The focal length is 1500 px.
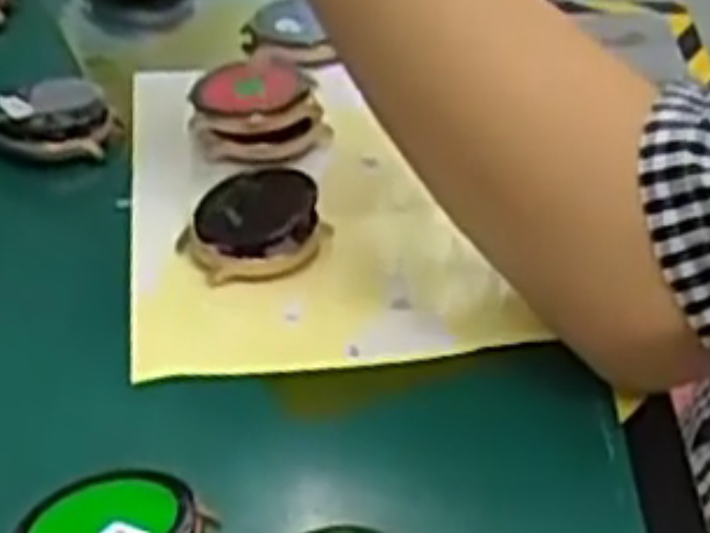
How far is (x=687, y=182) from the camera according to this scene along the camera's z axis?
1.319ft

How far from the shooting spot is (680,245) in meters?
0.408

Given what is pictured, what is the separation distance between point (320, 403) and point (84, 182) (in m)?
0.158

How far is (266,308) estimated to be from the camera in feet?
1.632

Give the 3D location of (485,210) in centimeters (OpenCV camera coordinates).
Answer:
(4.0, -1.7, 45.5)

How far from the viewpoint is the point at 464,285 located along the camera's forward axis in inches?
20.70

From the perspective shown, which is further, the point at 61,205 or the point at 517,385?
the point at 61,205

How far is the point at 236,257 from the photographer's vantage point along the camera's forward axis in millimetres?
509

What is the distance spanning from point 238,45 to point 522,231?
0.244 m

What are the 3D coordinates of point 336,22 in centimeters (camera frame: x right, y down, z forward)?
(-0.6, -7.7, 47.7)

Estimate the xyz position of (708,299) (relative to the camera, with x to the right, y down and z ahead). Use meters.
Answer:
(0.098, 0.009, 0.411)

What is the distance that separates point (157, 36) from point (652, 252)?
13.22 inches

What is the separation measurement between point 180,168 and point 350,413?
0.141 metres

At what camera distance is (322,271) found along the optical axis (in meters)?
0.504

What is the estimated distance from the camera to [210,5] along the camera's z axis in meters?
0.681

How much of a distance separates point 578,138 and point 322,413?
114mm

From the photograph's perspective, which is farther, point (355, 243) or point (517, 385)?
point (355, 243)

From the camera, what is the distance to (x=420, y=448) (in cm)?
44.8

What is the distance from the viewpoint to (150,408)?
45.9 centimetres

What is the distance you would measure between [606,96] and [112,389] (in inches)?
6.86
